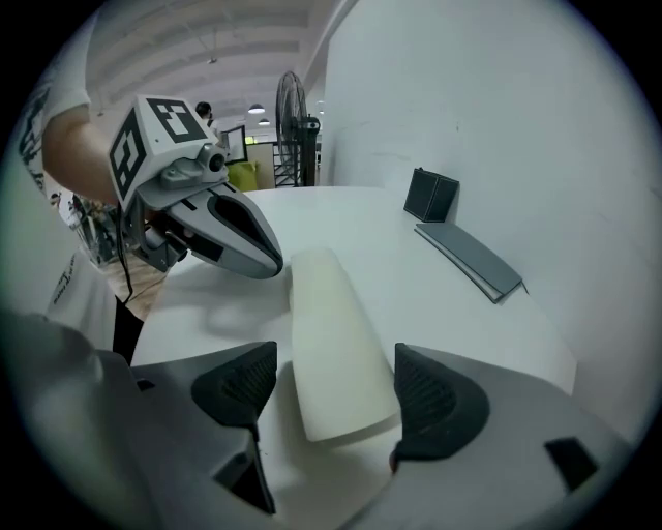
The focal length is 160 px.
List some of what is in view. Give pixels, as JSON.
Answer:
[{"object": "case", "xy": [336, 343]}]

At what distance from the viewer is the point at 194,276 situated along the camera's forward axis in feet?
0.603

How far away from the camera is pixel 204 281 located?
0.590 ft

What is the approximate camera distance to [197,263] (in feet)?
0.673

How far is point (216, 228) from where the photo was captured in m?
0.108

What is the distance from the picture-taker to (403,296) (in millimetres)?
190

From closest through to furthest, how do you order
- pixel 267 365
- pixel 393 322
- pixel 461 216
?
pixel 267 365 < pixel 393 322 < pixel 461 216

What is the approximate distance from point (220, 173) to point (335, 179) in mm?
1316

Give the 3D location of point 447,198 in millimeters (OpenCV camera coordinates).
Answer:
(311, -183, 350)

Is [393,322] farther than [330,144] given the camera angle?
No

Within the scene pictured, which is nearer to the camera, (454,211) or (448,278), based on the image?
(448,278)

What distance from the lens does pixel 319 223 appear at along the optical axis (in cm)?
33.5

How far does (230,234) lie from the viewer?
0.383 ft

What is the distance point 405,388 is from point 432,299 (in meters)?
0.156

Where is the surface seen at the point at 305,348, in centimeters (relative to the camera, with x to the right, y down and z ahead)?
(-2.1, 6.4, 11.1)

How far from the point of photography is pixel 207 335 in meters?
0.126

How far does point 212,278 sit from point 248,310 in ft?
0.276

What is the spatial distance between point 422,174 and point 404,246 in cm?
23.6
